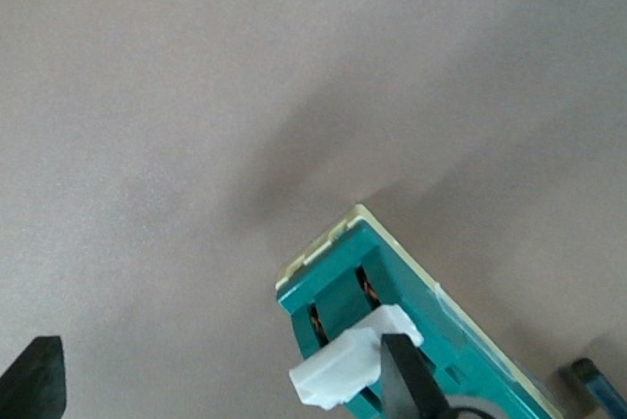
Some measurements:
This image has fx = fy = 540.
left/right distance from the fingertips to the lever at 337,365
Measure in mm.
Right: 34 mm
